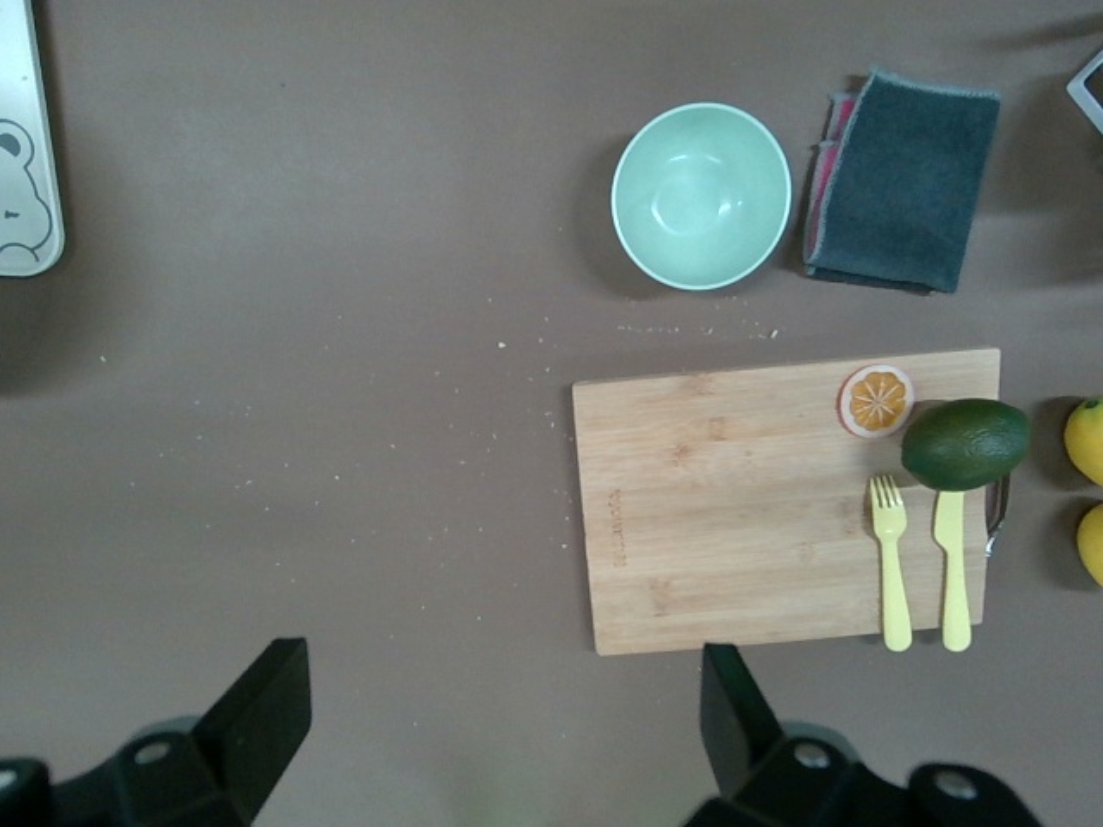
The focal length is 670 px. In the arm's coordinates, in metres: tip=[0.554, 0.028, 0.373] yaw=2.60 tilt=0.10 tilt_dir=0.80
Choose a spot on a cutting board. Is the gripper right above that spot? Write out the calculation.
Cutting board: pixel (726, 507)
Spot straight below the gripper: (548, 391)
Error right in the image ≈ 0.142 m
Error up in the image ≈ -0.093 m
Image right, in the arm's axes = (cos(yaw), sin(yaw)) = (cos(2.60), sin(2.60)) = (-0.857, 0.516)
Image up, in the arm's axes = (-sin(yaw), cos(yaw)) = (-0.516, -0.857)
Move = error right × image right + error up × image up = 0.142 × (-0.857, 0.516) + (-0.093) × (-0.516, -0.857) = (-0.074, 0.153) m
New position = tip + move = (0.554, 0.028) + (-0.074, 0.153) = (0.480, 0.181) m
Length of the move = √((-0.074)² + 0.153²) = 0.170 m
Lined up (within 0.02 m)? 0.170 ≥ 0.02, so no
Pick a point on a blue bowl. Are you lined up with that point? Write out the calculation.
Blue bowl: pixel (702, 188)
Spot straight below the gripper: (548, 391)
Error right in the image ≈ 0.112 m
Error up in the image ≈ 0.151 m
Image right, in the arm's axes = (cos(yaw), sin(yaw)) = (cos(2.60), sin(2.60)) = (-0.857, 0.516)
Image up, in the arm's axes = (-sin(yaw), cos(yaw)) = (-0.516, -0.857)
Move = error right × image right + error up × image up = 0.112 × (-0.857, 0.516) + 0.151 × (-0.516, -0.857) = (-0.174, -0.072) m
New position = tip + move = (0.554, 0.028) + (-0.174, -0.072) = (0.380, -0.044) m
Length of the move = √((-0.174)² + (-0.072)²) = 0.188 m
Lined up (within 0.02 m)? 0.188 ≥ 0.02, so no
